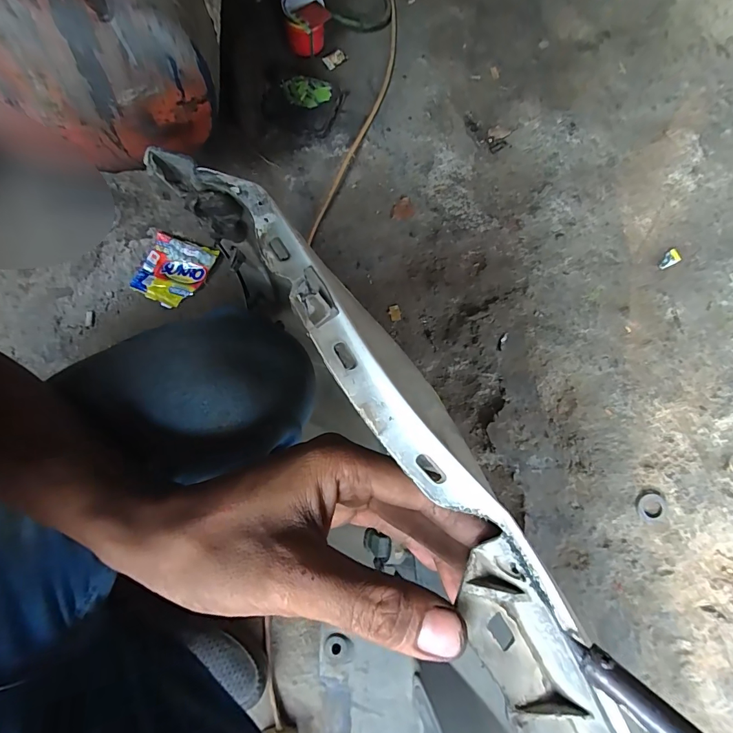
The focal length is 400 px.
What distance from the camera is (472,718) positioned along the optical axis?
57.7 cm

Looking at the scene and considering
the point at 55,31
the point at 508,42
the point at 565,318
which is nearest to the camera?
the point at 55,31

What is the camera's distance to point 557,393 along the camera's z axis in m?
0.673

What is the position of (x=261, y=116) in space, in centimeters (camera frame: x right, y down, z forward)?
(-18.6, -44.0, 67.1)

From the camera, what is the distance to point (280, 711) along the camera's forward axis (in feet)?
1.954

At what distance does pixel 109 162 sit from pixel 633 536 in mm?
897

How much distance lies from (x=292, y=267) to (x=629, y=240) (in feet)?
2.562

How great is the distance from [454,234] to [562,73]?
0.417 m

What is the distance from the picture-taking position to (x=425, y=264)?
701 millimetres

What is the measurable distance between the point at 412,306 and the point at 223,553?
22.58 inches

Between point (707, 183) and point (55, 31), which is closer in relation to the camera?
point (55, 31)

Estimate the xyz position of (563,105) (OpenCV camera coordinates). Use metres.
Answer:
(0.370, -0.497, 0.740)

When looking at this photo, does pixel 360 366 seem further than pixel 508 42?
No

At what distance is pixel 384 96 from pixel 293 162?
0.211 m

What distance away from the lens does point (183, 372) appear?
23.8 centimetres

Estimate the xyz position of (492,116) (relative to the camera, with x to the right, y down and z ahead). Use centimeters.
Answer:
(23.7, -47.8, 73.8)

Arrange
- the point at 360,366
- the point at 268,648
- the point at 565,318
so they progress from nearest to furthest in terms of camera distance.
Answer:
the point at 360,366 → the point at 268,648 → the point at 565,318

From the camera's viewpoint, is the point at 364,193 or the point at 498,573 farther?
the point at 364,193

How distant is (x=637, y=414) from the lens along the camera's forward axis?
0.677m

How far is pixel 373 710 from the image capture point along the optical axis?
1.932ft

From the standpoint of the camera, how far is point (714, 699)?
0.618 meters

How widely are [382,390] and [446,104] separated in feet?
2.501

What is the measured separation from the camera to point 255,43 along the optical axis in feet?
2.086
